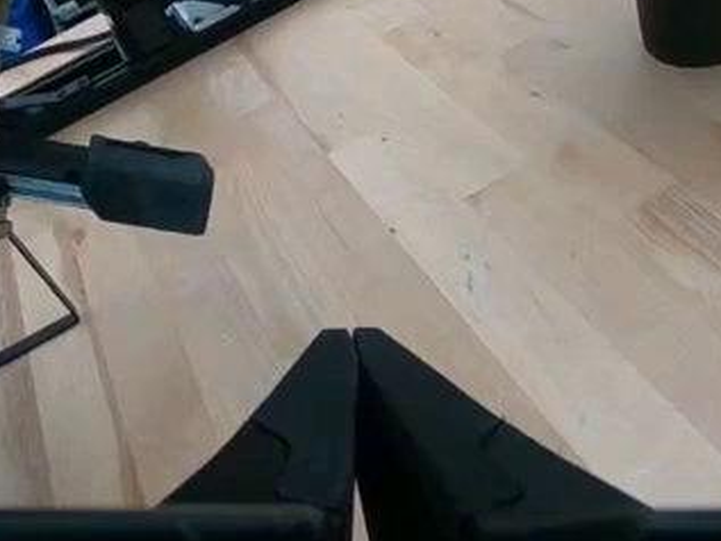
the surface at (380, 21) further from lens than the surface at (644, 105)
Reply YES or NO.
YES

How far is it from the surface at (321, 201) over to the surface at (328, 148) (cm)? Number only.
5.2

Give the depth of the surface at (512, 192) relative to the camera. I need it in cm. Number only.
44.0

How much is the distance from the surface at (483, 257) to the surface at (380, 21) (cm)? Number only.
27.8

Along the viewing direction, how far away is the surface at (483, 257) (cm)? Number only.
41.5

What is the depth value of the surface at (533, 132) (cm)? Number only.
46.8

